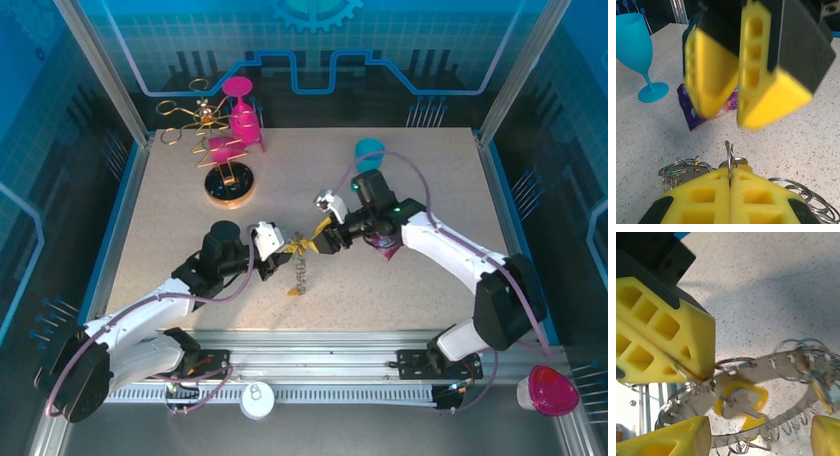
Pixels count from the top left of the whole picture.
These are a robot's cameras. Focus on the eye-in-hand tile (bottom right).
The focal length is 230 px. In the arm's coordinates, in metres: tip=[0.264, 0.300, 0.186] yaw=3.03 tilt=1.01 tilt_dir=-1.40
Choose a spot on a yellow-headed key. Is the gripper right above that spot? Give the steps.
Yellow-headed key: at (739, 402)
Going straight down, the gripper lands at: (828, 448)
Offset right in the image ≈ -0.021 m
Offset up in the image ≈ 0.017 m
Image right, in the arm's axes = (cos(yaw), sin(yaw)) = (cos(3.03), sin(3.03)) = (-0.994, 0.111)
Image up, in the arm's axes = (-sin(yaw), cos(yaw)) = (-0.111, -0.994)
Move = offset right · image right + offset up · image up = -0.021 · (-0.994, 0.111) + 0.017 · (-0.111, -0.994) = (0.019, -0.019) m
Goal = tip + move = (0.264, 0.300) + (0.019, -0.019) = (0.283, 0.281) m
Length of the move = √(0.019² + (-0.019)²) = 0.027 m
Lined up (within 0.02 m)? 0.027 ≥ 0.02, so no
